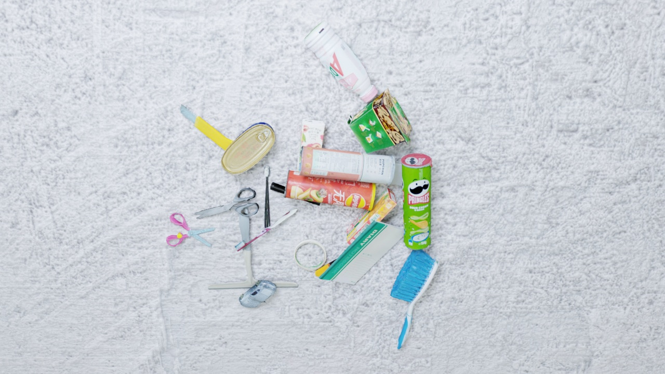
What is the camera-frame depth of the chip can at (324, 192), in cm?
115.1
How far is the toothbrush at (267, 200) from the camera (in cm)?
120.1
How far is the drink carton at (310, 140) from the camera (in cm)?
113.2
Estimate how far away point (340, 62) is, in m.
1.02
